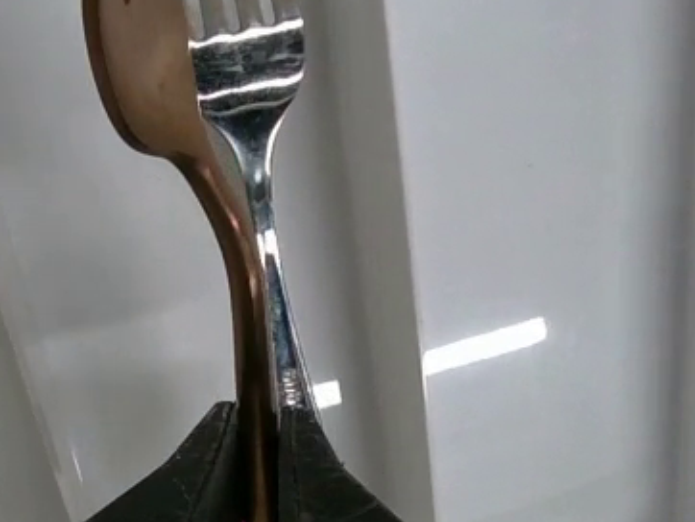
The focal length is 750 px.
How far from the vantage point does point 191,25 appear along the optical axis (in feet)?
0.478

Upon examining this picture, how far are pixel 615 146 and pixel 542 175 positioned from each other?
23 millimetres

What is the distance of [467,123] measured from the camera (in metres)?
0.190

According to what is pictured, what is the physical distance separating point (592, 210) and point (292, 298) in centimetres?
8.7

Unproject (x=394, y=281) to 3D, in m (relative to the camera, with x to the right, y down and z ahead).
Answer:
(0.012, 0.005, 0.191)

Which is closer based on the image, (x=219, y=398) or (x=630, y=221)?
(x=219, y=398)

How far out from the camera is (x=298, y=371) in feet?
0.607

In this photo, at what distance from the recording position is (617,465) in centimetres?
23.9

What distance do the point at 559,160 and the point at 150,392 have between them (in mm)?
120

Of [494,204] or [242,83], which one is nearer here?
[242,83]

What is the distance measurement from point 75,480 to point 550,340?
13.4 centimetres

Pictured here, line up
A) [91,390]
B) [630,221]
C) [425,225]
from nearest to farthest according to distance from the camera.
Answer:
[91,390] → [425,225] → [630,221]

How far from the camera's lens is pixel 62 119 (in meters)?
0.155

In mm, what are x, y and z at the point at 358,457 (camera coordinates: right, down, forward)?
(3, 54, 202)

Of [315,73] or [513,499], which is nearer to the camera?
[315,73]

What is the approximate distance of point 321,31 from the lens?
0.558ft

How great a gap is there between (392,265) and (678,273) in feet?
0.308

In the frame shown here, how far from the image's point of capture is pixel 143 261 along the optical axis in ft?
0.550

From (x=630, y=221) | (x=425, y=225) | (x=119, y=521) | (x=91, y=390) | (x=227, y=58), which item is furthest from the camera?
(x=630, y=221)

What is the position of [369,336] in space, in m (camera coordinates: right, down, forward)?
(0.005, 0.020, 0.194)

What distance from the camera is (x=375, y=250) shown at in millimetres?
187

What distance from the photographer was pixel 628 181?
0.213 m

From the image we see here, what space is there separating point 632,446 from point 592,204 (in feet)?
0.273
